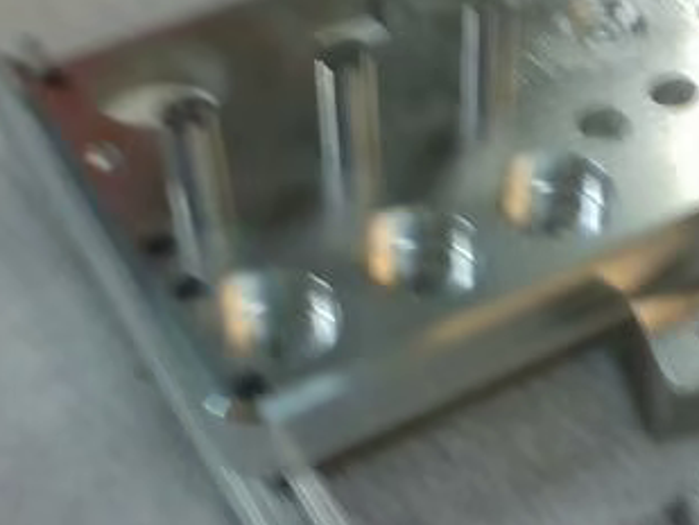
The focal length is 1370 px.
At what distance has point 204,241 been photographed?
0.45 meters

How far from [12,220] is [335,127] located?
0.501 feet

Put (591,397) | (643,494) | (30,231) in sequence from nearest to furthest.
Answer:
(643,494)
(591,397)
(30,231)

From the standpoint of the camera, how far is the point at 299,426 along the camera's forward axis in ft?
1.36

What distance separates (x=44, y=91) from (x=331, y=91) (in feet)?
0.39

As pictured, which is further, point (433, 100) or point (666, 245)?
point (433, 100)

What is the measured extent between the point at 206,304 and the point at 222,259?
0.02 m

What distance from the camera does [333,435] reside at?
42.6 centimetres

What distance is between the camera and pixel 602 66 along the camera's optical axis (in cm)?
49.8

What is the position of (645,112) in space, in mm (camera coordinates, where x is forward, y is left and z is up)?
(480, -103, 53)

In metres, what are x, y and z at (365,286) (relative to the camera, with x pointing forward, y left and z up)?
(0.434, -0.005, -0.007)

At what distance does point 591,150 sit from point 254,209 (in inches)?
4.56

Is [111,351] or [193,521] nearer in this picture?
[193,521]

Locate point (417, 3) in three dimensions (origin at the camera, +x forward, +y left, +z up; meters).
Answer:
(0.532, -0.026, 0.098)

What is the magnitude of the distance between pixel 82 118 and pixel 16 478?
12.7 centimetres

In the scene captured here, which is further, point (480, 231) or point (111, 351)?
point (111, 351)

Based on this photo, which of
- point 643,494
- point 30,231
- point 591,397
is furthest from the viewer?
point 30,231

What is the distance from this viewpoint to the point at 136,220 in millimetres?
458

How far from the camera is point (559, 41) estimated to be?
1.668ft

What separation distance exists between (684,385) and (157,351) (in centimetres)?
17.0

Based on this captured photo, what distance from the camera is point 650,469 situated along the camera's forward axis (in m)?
0.45

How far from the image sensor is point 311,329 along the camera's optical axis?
42.4 cm

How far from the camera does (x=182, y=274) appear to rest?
0.44 m
